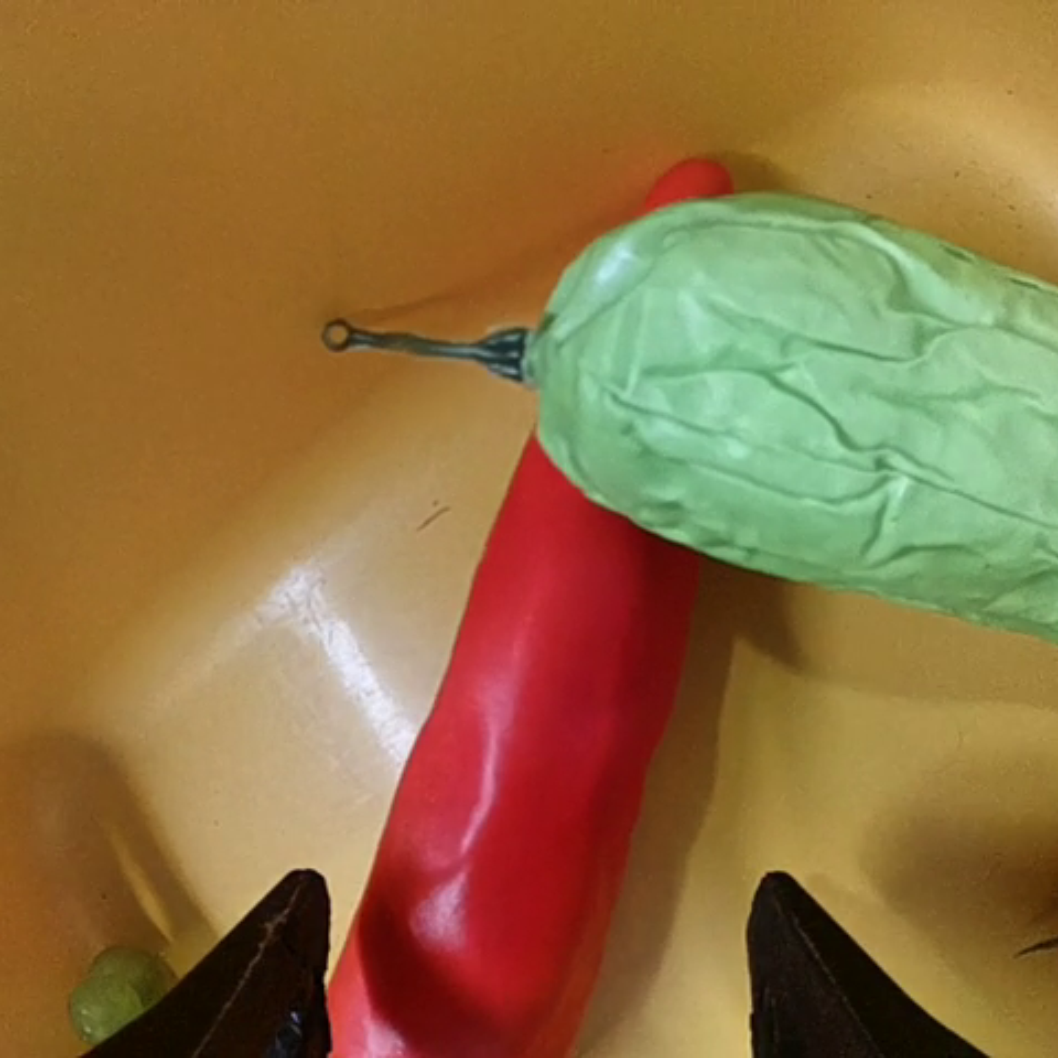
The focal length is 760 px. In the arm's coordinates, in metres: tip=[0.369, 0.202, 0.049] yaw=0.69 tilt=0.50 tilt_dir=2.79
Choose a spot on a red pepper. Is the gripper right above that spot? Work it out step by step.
Red pepper: pixel (472, 957)
Where the gripper would land: (540, 914)
Error right in the picture ~ -0.007 m
Error up in the picture ~ -0.004 m
Picture right, in the arm's axes = (cos(yaw), sin(yaw)) = (cos(0.69), sin(0.69)) = (0.771, 0.637)
Picture up, in the arm's axes = (-sin(yaw), cos(yaw)) = (-0.637, 0.771)
Move = error right * picture right + error up * picture up = -0.007 * (0.771, 0.637) + (-0.004) * (-0.637, 0.771) = (-0.003, -0.008) m
Goal = tip + move = (0.369, 0.202) + (-0.003, -0.008) = (0.366, 0.194) m
Distance to move = sqrt((-0.003)**2 + (-0.008)**2) = 0.009 m
Lined up (within 0.02 m)? 0.009 < 0.02, so yes
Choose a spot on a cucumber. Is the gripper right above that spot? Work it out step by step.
Cucumber: pixel (810, 391)
Where the gripper would land: (540, 914)
Error right in the picture ~ 0.031 m
Error up in the picture ~ 0.064 m
Picture right, in the arm's axes = (cos(yaw), sin(yaw)) = (cos(0.69), sin(0.69)) = (0.771, 0.637)
Picture up, in the arm's axes = (-sin(yaw), cos(yaw)) = (-0.637, 0.771)
Move = error right * picture right + error up * picture up = 0.031 * (0.771, 0.637) + 0.064 * (-0.637, 0.771) = (-0.017, 0.069) m
Goal = tip + move = (0.369, 0.202) + (-0.017, 0.069) = (0.352, 0.271) m
Distance to move = sqrt((-0.017)**2 + 0.069**2) = 0.071 m
Lined up (within 0.02 m)? 0.071 >= 0.02, so no
